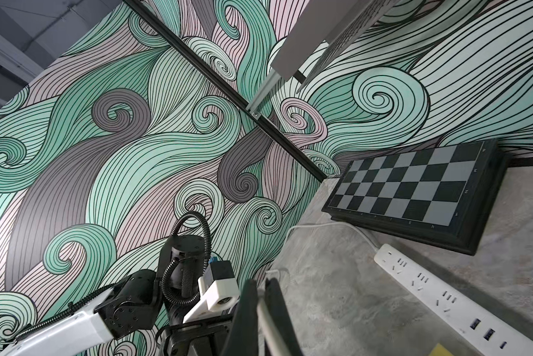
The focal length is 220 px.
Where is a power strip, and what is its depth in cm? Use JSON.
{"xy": [498, 342], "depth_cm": 23.3}
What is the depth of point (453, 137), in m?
0.417
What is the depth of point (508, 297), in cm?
26.4
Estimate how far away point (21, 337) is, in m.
0.350
